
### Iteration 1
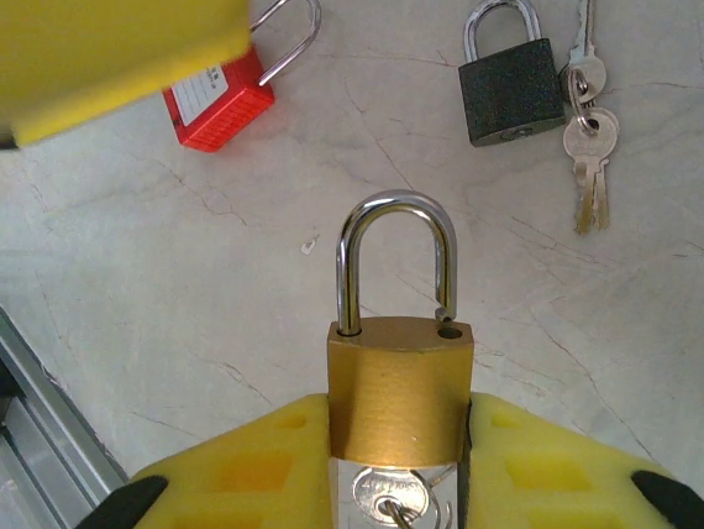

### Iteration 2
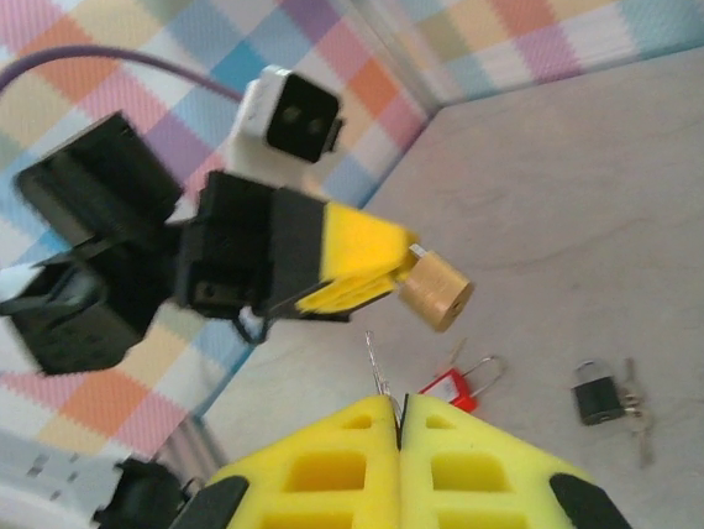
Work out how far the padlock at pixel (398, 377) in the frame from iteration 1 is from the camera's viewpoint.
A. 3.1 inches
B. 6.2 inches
A.
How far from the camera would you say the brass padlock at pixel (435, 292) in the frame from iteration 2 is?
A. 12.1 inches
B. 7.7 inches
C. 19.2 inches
B.
